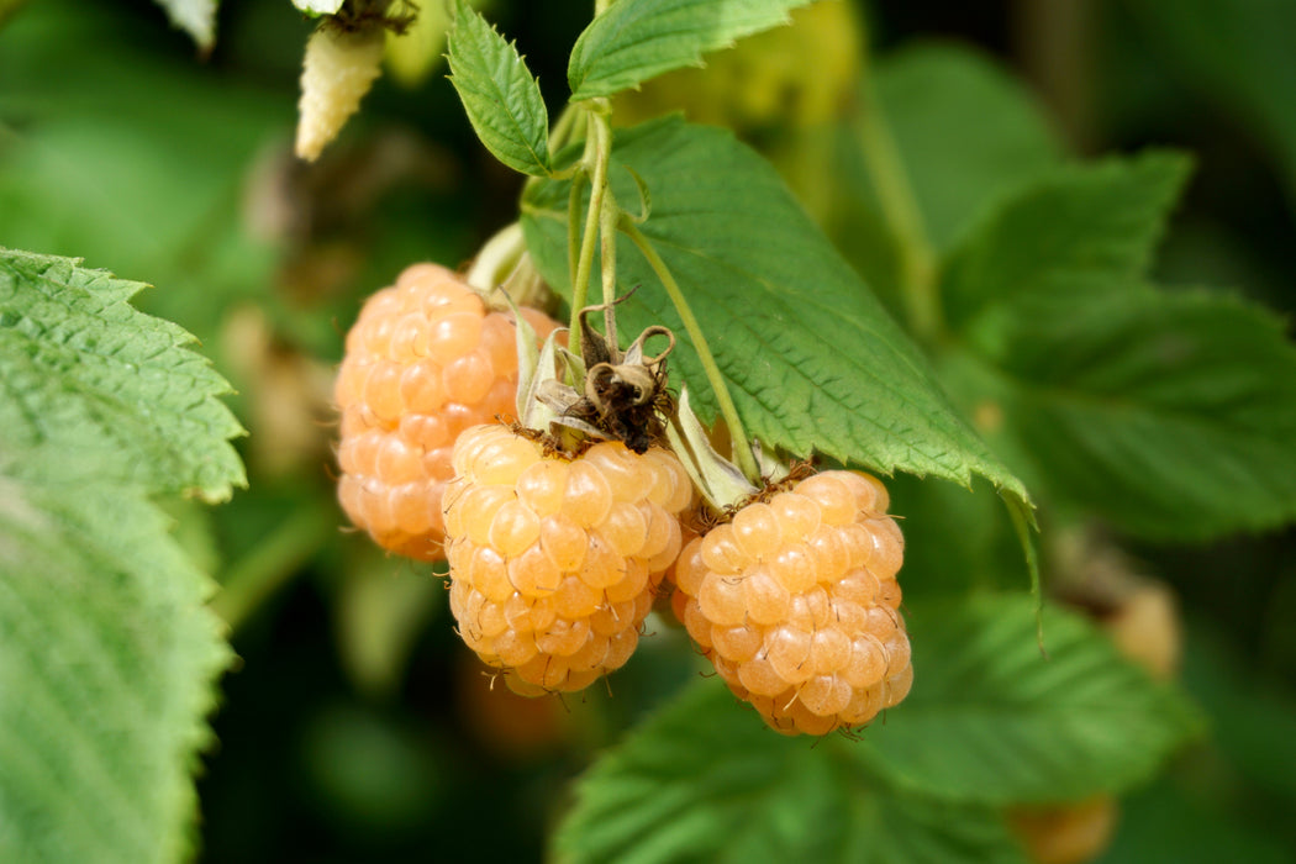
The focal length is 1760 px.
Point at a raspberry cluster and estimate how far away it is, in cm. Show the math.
Pixel: (604, 521)
Endpoints: (340, 377), (911, 680)
Apparent size = sqrt((911 - 340)^2 + (680 - 377)^2) = 646 px
True size ≈ 4.7 cm
Depth = focal length * true size / apparent size = 1760 * 4.7 / 646 = 12.8 cm
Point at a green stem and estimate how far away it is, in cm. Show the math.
Pixel: (702, 352)
Endpoints: (627, 217), (759, 479)
Apparent size = sqrt((759 - 627)^2 + (479 - 217)^2) = 293 px
True size ≈ 2.2 cm
Depth = focal length * true size / apparent size = 1760 * 2.2 / 293 = 13.2 cm
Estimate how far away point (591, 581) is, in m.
0.125
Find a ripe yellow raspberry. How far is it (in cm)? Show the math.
Pixel: (420, 399)
Endpoints: (379, 544), (454, 275)
Apparent size = sqrt((454 - 379)^2 + (544 - 275)^2) = 279 px
True size ≈ 2.2 cm
Depth = focal length * true size / apparent size = 1760 * 2.2 / 279 = 13.9 cm
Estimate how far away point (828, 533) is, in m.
0.128
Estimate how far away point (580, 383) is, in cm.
12.9
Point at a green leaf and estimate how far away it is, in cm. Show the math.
Pixel: (772, 310)
Endpoints: (616, 174), (1025, 496)
Apparent size = sqrt((1025 - 616)^2 + (496 - 174)^2) = 521 px
True size ≈ 4.1 cm
Depth = focal length * true size / apparent size = 1760 * 4.1 / 521 = 13.9 cm
